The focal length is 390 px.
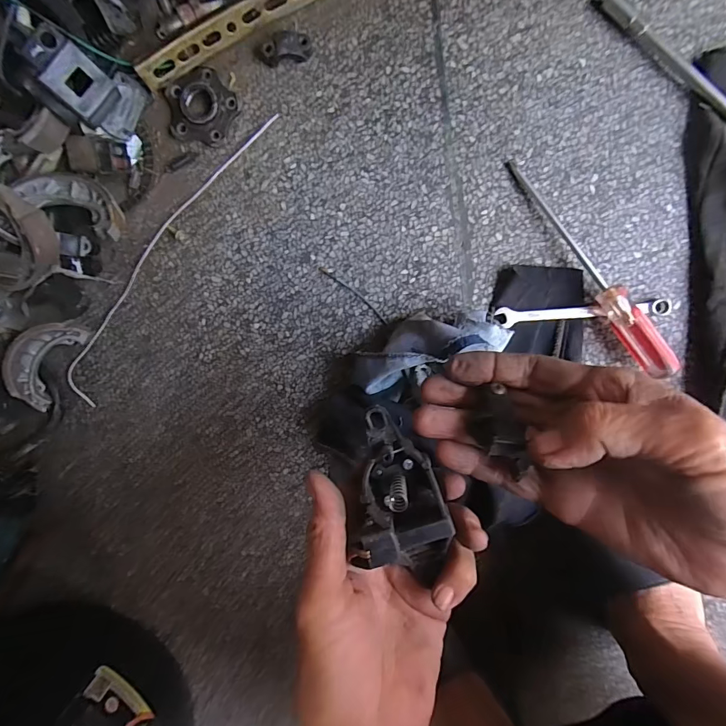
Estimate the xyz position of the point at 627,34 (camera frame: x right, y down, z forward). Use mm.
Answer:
(229, -285, 338)

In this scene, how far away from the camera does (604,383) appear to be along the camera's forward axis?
179 millimetres

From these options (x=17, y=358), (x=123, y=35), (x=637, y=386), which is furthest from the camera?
(x=17, y=358)

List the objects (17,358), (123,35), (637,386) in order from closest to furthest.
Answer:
(637,386) → (123,35) → (17,358)

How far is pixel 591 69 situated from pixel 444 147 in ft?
0.47

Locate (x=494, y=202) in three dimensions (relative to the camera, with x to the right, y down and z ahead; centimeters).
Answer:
(12.3, -15.0, 36.5)

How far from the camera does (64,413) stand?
419 mm

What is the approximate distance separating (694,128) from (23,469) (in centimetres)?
74.5

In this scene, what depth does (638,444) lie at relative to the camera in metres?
0.15

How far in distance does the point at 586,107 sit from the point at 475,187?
11.7 cm

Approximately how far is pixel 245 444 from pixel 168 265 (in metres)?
0.20

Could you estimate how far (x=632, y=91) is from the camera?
0.35 metres

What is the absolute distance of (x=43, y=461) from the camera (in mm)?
434

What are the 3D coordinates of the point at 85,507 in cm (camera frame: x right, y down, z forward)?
(-31.9, 16.6, 44.9)

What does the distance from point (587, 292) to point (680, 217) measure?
0.341 ft

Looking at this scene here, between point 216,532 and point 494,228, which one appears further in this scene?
point 216,532

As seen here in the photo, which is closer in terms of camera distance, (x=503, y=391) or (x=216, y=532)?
(x=503, y=391)

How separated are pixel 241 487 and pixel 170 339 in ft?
0.57

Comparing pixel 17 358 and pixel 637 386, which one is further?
pixel 17 358

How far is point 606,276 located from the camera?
1.205ft

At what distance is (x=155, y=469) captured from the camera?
433mm

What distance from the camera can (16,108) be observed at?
1.150 feet

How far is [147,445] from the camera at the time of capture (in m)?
0.43
